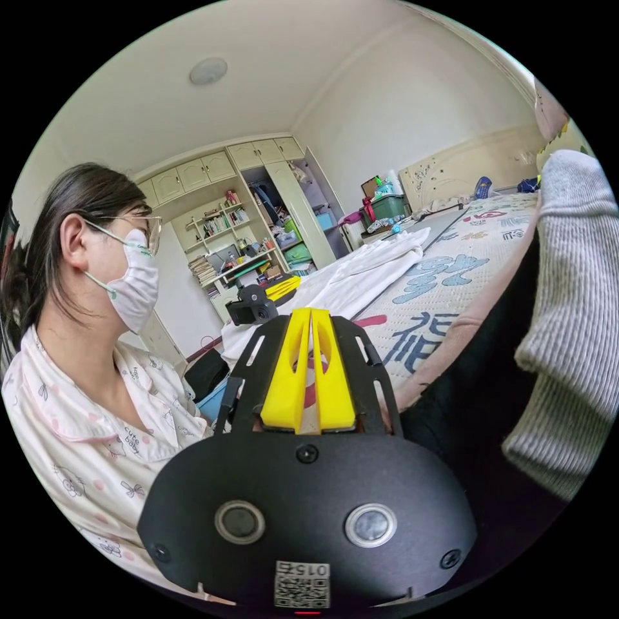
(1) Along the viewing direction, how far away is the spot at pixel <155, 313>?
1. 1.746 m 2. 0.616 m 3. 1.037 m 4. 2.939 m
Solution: 4
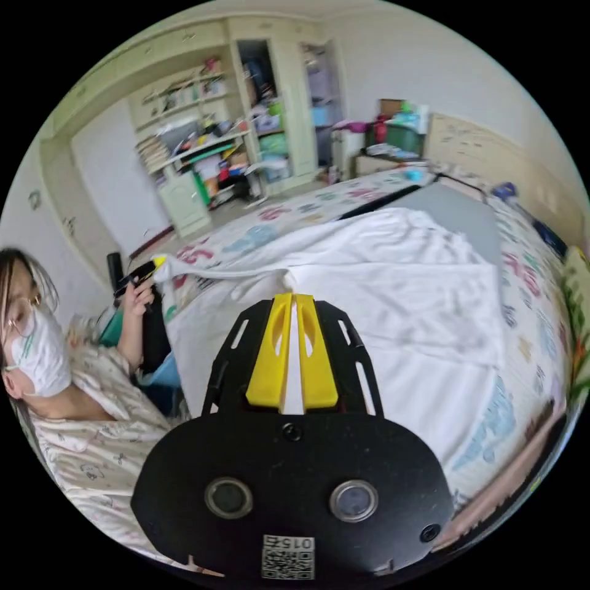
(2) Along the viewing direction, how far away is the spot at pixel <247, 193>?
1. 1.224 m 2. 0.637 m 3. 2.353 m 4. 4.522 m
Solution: 3
